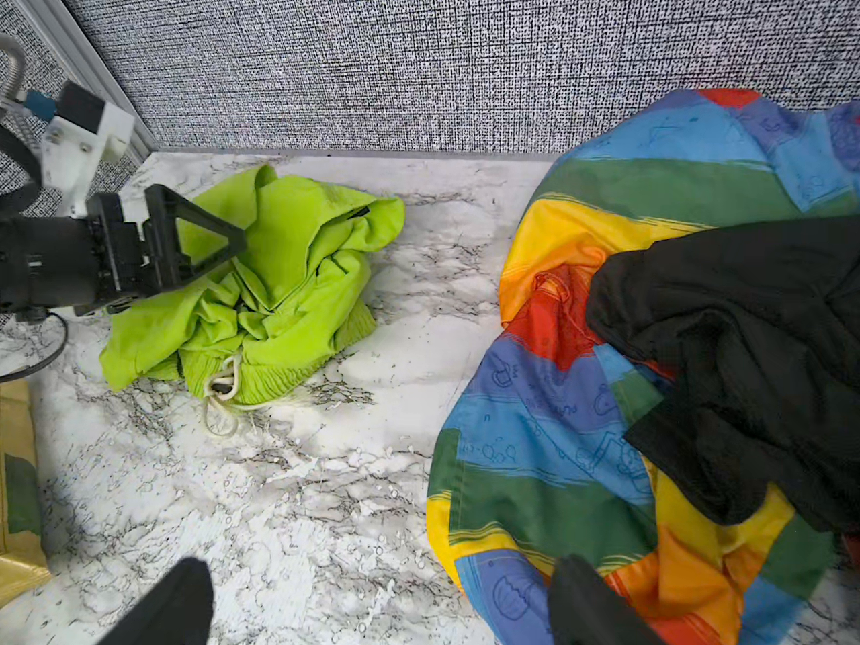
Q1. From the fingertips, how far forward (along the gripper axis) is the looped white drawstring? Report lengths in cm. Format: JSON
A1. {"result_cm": 29.9}

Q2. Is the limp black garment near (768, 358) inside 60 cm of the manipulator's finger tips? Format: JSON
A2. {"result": true}

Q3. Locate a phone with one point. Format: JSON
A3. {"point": null}

